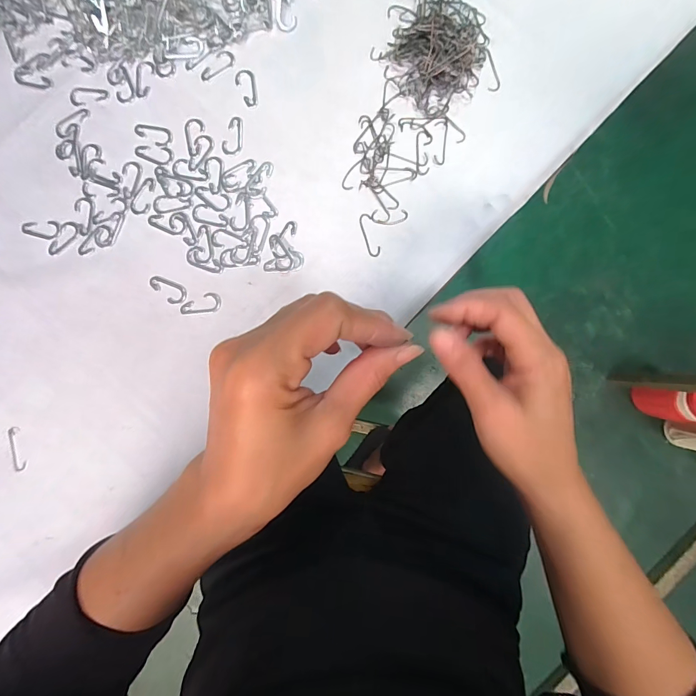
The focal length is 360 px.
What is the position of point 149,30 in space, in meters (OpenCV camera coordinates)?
(-0.186, -0.297, 0.340)

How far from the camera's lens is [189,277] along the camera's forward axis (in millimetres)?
336

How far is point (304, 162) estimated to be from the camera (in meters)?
0.341

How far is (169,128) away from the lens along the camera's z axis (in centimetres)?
34.3

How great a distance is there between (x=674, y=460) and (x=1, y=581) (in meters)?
1.499

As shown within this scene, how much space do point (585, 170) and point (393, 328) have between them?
1232 mm

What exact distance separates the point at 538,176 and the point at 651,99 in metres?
1.082

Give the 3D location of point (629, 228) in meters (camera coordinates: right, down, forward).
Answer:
(0.880, -0.372, 1.137)

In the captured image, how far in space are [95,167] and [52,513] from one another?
325 millimetres

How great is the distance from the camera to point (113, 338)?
34.1 cm

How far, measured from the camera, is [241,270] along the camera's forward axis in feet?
1.107

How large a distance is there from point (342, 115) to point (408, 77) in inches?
2.71

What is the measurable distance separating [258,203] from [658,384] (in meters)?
1.124

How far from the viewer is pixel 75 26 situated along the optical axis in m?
0.342

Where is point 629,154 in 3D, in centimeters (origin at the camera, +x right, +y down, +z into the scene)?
(82.3, -56.6, 106.3)

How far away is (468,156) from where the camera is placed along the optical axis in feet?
1.098

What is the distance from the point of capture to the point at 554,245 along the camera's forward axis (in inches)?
43.67

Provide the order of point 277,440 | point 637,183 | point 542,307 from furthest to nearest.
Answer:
1. point 637,183
2. point 542,307
3. point 277,440

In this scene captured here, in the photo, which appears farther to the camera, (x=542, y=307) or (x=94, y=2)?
(x=542, y=307)

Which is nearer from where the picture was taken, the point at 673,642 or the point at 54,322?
the point at 673,642

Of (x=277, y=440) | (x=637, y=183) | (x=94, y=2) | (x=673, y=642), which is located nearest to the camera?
(x=277, y=440)

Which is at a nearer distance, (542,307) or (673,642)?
(673,642)

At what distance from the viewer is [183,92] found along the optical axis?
346mm
